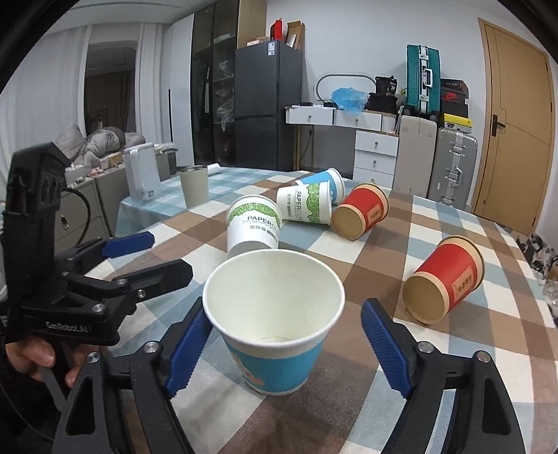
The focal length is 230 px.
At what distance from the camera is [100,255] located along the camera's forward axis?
0.15 m

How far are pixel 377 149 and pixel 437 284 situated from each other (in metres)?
1.77

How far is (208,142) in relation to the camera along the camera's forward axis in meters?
2.67

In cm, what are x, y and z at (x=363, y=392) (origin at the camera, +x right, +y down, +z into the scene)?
(6.4, 12.4, 12.6)

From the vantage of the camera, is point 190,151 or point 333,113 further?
point 190,151

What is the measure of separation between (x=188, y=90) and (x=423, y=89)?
2.67 meters

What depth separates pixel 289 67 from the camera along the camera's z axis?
180.0 centimetres

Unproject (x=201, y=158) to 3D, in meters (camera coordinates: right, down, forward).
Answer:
(-1.056, -0.938, 2.815)

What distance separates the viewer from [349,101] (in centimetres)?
162.2

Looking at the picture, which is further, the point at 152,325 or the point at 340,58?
the point at 340,58

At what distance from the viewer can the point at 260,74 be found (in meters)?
1.79

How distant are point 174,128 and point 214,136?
790 millimetres

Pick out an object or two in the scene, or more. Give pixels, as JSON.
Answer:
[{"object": "blue-and-white paper cup", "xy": [274, 342]}]

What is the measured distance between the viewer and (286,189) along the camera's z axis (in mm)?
369

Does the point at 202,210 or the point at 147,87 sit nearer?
the point at 202,210

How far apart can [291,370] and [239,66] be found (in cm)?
249.6

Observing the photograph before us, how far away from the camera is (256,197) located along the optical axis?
0.29 metres

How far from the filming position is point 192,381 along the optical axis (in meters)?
0.14
